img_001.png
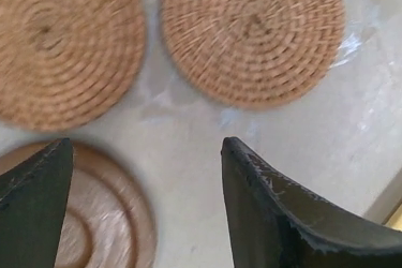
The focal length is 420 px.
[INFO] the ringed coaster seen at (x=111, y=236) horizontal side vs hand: left
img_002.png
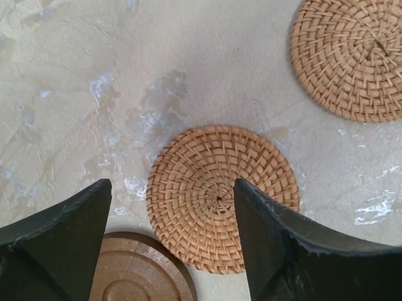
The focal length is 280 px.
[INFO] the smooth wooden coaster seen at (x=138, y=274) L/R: left
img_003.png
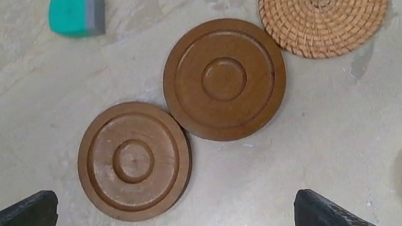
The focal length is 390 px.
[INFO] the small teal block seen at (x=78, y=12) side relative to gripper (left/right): left
